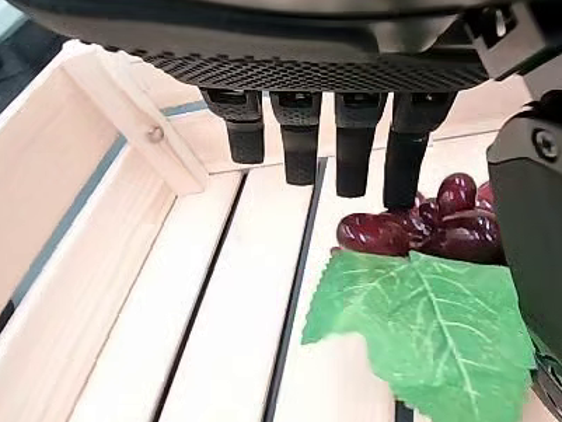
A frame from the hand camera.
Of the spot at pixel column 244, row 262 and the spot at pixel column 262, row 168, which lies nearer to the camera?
Closer: the spot at pixel column 244, row 262
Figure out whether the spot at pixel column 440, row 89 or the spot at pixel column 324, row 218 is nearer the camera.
Should be the spot at pixel column 440, row 89.
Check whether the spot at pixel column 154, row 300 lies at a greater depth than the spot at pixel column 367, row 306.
Yep.
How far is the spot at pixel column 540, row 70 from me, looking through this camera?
It's about 6.0 cm away.
